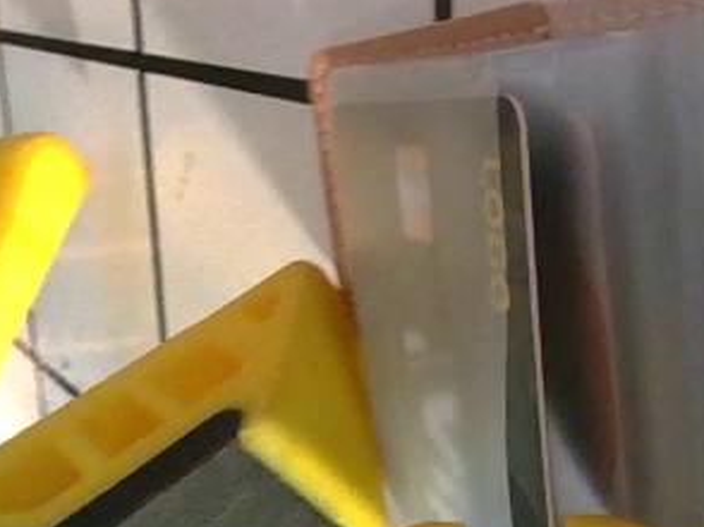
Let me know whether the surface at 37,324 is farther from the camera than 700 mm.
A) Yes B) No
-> B)
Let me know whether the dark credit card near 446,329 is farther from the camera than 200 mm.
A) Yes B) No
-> B)
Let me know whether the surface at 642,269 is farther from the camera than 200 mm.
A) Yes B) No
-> B)
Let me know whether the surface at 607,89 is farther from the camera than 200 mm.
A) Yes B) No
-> B)
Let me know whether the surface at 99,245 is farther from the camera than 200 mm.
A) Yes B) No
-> A)
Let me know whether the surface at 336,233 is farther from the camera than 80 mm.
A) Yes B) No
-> A)
